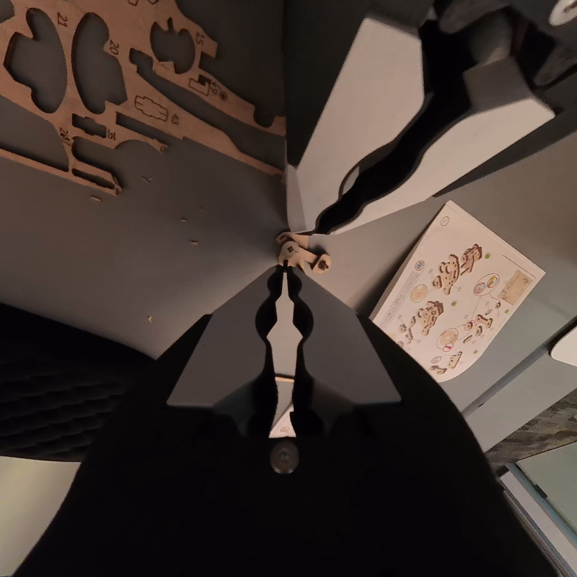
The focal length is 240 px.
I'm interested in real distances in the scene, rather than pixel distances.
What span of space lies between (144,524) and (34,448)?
22.8 cm

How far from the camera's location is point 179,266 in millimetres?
148

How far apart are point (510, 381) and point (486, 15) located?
389 millimetres

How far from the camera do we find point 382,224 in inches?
6.28

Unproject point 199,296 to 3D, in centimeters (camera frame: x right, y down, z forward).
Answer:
(-6.0, 0.5, 16.2)

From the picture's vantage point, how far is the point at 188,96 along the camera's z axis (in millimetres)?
108

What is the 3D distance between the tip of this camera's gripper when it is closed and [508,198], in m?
0.162

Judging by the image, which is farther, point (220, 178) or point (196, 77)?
point (220, 178)

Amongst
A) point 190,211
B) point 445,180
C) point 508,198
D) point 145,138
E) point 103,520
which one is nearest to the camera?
point 103,520

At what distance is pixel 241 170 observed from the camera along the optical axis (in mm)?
127

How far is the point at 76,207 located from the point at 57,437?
17.3cm

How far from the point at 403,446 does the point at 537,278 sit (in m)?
0.254

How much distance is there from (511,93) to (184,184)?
12.9 centimetres

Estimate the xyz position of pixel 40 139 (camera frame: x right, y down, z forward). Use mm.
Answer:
(-108, -65, 106)

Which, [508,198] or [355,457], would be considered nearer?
[355,457]

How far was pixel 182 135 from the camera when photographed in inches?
4.44

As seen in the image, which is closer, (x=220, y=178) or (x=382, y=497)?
(x=382, y=497)

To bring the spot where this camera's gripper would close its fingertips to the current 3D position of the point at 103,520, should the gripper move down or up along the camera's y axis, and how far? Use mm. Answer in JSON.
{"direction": "down", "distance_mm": 53}

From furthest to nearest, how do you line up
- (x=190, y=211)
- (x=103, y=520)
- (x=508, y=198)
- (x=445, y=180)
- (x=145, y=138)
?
(x=508, y=198)
(x=190, y=211)
(x=145, y=138)
(x=445, y=180)
(x=103, y=520)

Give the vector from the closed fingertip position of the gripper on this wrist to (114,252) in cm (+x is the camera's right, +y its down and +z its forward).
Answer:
(-9.7, -0.7, -1.6)

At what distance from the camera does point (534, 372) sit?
0.309 m

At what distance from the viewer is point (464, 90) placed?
0.066 metres

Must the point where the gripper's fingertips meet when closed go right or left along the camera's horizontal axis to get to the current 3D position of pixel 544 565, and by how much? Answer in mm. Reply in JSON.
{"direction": "right", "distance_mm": 44}

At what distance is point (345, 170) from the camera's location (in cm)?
8.3

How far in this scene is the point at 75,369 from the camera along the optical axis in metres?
0.152

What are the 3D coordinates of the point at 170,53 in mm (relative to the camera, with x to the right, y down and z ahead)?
(-49, -97, 100)

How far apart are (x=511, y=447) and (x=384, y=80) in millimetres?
4014
